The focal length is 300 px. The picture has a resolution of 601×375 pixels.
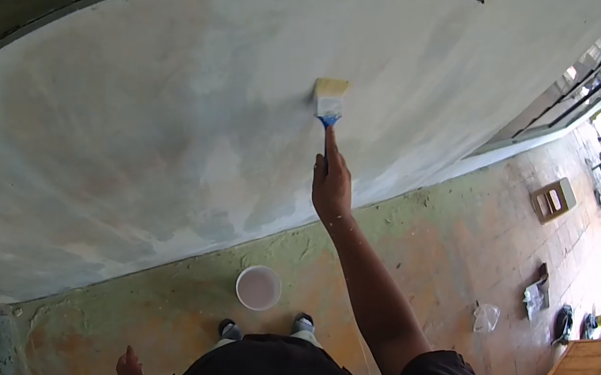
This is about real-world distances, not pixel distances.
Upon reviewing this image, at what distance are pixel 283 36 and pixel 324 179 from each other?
0.809 feet

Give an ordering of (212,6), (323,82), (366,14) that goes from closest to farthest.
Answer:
1. (212,6)
2. (366,14)
3. (323,82)

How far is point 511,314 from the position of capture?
5.742ft

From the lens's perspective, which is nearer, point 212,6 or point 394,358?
point 212,6

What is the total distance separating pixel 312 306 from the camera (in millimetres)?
1464

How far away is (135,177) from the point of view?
509mm

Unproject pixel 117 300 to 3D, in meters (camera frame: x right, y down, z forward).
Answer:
(-0.903, 0.558, 1.206)

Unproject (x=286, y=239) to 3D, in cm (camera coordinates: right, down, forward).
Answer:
(-7.4, 27.9, 157.8)

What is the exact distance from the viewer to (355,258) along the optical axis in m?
0.46

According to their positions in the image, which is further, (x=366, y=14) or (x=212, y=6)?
(x=366, y=14)

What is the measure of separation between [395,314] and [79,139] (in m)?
0.53

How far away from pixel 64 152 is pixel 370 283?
0.51m

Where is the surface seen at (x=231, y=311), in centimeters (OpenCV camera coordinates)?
(-32.3, 59.3, 131.1)

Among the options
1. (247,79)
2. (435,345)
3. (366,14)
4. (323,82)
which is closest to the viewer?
(366,14)

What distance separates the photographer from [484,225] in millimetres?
1938

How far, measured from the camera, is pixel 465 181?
2037mm

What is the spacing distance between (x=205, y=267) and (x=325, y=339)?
28.74 inches

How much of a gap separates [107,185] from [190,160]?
176mm

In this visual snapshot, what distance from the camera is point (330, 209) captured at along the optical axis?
19.42 inches

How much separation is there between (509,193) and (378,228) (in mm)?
1449

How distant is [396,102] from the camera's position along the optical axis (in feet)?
2.04

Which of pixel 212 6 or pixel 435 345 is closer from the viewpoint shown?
pixel 212 6

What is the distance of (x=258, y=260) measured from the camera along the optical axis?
1497mm
